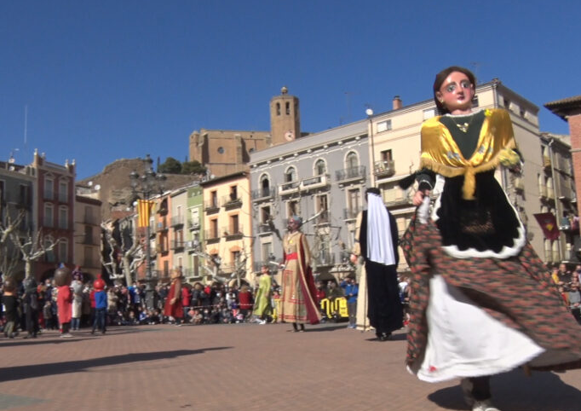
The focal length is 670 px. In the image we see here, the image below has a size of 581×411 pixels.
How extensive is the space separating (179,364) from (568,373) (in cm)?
437

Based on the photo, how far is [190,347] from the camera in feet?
35.3

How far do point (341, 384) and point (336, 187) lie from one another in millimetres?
45084

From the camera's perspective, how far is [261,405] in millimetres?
5009

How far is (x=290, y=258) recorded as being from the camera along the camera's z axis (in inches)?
537

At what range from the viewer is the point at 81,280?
1831 centimetres

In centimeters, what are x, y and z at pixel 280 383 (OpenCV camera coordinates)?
(-9, 164, 616)

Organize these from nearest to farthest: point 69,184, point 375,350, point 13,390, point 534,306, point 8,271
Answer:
1. point 534,306
2. point 13,390
3. point 375,350
4. point 8,271
5. point 69,184

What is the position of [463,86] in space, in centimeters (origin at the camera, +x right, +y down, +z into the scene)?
(131, -90, 504)

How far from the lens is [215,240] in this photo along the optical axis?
5909 centimetres

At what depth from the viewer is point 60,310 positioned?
15.6 meters

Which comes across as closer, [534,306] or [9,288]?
[534,306]

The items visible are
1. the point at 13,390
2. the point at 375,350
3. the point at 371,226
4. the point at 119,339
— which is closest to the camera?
the point at 13,390

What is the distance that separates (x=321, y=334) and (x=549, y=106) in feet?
97.6

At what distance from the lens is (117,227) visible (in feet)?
251

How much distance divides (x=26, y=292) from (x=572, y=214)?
47.2 m

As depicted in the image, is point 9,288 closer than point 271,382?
No

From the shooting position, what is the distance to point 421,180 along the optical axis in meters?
4.88

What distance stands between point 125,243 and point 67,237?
1221cm

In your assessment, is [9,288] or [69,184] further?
[69,184]

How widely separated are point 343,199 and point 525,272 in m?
46.1

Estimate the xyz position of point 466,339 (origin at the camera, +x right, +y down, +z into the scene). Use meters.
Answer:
(1.14, 0.87, 4.33)

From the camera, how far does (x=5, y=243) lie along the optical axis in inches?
2175
